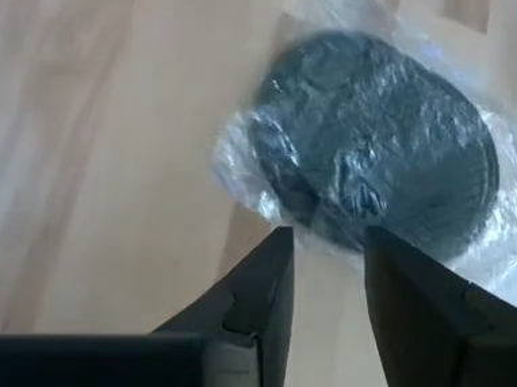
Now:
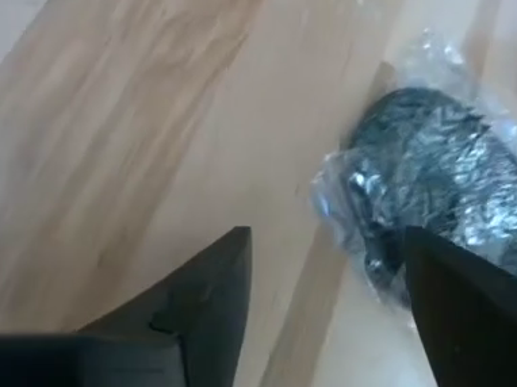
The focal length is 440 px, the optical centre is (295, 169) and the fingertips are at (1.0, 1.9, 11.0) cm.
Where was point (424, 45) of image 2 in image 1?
out of view
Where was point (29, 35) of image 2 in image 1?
out of view
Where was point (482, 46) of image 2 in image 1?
out of view
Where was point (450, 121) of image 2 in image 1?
[364, 60]
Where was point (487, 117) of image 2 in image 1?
[408, 47]
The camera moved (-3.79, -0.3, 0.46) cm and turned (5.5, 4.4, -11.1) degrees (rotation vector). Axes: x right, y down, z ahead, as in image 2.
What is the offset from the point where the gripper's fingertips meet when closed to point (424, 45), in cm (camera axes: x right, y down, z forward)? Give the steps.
In image 1: out of view, so can't triangulate
Depth ≈ 16.5 cm
Right of the camera = (x - centre x) * depth / focal length = (424 - 295) * 16.5 / 440 = 4.8 cm
Down from the camera = (y - centre y) * depth / focal length = (45 - 169) * 16.5 / 440 = -4.7 cm
From the fingertips = (right, down, depth) - fingertips = (4.8, -4.7, 16.5) - (1.0, 1.9, 11.0) = (3.8, -6.6, 5.5) cm
Would closing now pinch that exact spot? no
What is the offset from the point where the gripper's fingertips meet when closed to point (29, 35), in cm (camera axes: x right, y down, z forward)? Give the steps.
In image 1: out of view, so can't triangulate
Depth ≈ 10.5 cm
Right of the camera = (x - centre x) * depth / focal length = (29 - 295) * 10.5 / 440 = -6.3 cm
Down from the camera = (y - centre y) * depth / focal length = (35 - 169) * 10.5 / 440 = -3.2 cm
From the fingertips = (right, down, depth) - fingertips = (-6.3, -3.2, 10.5) - (1.0, 1.9, 11.0) = (-7.3, -5.1, -0.5) cm
Would closing now pinch that exact spot? no
